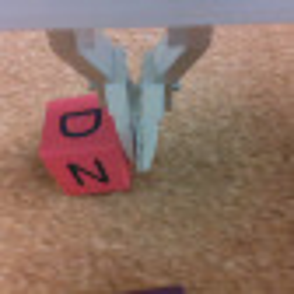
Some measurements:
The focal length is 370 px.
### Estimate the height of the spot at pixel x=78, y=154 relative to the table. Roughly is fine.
4 centimetres

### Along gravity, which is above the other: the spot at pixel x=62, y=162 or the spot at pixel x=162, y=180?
The spot at pixel x=62, y=162

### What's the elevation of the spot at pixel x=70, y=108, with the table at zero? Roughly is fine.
4 centimetres

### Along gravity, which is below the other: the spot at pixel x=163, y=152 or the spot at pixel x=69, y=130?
The spot at pixel x=163, y=152

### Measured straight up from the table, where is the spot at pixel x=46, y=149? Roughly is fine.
4 centimetres

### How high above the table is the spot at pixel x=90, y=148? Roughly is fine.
4 centimetres

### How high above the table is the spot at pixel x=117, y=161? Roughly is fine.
3 centimetres

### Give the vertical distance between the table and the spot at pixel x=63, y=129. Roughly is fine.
4 centimetres

